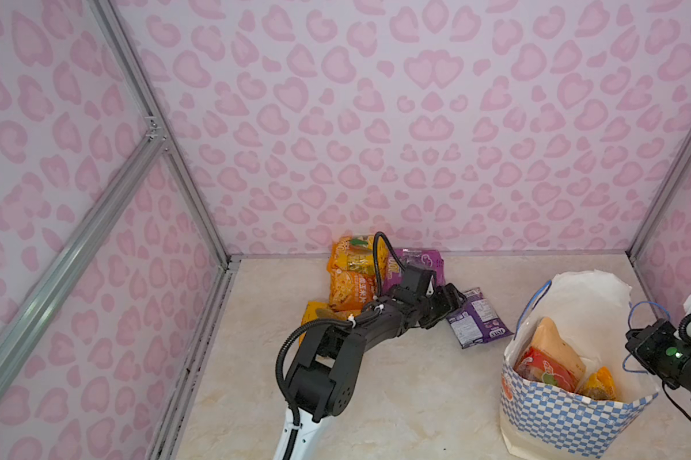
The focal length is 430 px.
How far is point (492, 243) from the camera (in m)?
1.243
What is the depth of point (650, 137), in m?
0.999
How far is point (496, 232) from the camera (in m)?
1.215
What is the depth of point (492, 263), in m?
1.214
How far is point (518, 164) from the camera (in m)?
1.056
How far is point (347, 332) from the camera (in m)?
0.670
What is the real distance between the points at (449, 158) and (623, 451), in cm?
74.8
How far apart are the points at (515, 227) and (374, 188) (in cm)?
40.7
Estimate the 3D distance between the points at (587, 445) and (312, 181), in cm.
84.3
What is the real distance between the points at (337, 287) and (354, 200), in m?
0.236
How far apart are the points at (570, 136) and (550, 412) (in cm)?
64.3
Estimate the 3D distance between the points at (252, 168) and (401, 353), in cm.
57.4
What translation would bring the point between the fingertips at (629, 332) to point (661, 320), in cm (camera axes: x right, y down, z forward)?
-0.8, -2.8, -10.5
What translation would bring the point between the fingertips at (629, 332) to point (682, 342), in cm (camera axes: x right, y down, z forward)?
1.1, 0.2, -12.3
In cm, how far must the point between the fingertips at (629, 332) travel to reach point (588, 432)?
18.3
